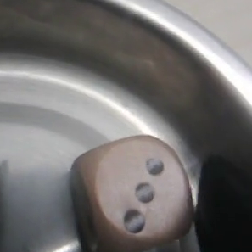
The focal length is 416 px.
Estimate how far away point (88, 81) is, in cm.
15.0
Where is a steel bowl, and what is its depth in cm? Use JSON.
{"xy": [240, 87], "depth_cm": 11.7}
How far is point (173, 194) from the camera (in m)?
0.11
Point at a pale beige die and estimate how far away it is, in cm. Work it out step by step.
Position in the image: (134, 198)
Edges: (114, 140), (146, 250)
Size in the image = √((146 − 114)² + (250 − 140)²) = 115 px
Real size ≈ 2.9 cm
Depth = focal length × real size / size in the image = 416 × 2.9 / 115 = 10.5 cm
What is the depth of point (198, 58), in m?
0.12
